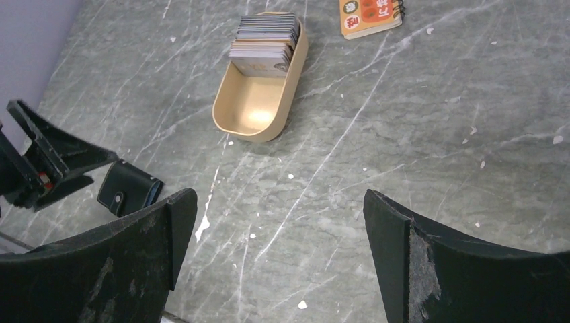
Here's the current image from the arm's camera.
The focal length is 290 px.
- Left or right of the claw is the tan tin at (259, 114)?
A) right
B) left
- B
- From the fingertips, how far forward (along the gripper axis) is the tan tin at (259, 114)?
A) 47.4 cm
B) 25.2 cm
- B
